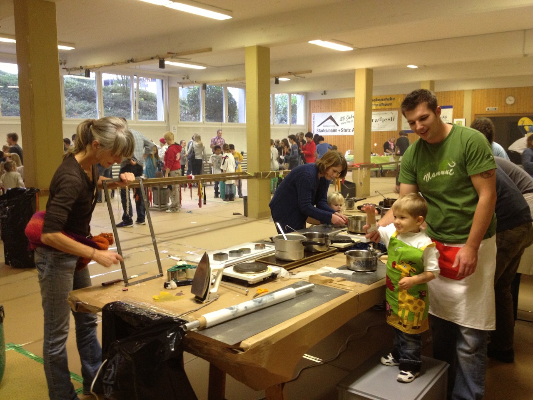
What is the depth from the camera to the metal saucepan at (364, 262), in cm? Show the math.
Edges: (346, 260), (377, 260)
Real size across the line of sight ≈ 17.7 cm
Apparent size = 377 - 346 = 31 px
Focal length ≈ 470 px
Distance = focal length * real size / apparent size = 470 * 17.7 / 31 = 268.4 cm
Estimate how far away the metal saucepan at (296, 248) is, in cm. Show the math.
Edges: (274, 249), (326, 242)
Real size across the line of sight ≈ 29.9 cm
Apparent size = sqrt((326 - 274)^2 + (249 - 242)^2) = 52 px
Distance = focal length * real size / apparent size = 470 * 29.9 / 52 = 270.2 cm
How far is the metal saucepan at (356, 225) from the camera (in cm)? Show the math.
Edges: (347, 224), (366, 224)
Real size across the line of sight ≈ 14.2 cm
Apparent size = 366 - 347 = 19 px
Distance = focal length * real size / apparent size = 470 * 14.2 / 19 = 351.3 cm
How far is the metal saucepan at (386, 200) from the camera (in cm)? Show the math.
Edges: (375, 191), (396, 200)
Real size across the line of sight ≈ 21.2 cm
Apparent size = sqrt((396 - 375)^2 + (200 - 191)^2) = 23 px
Distance = focal length * real size / apparent size = 470 * 21.2 / 23 = 433.2 cm
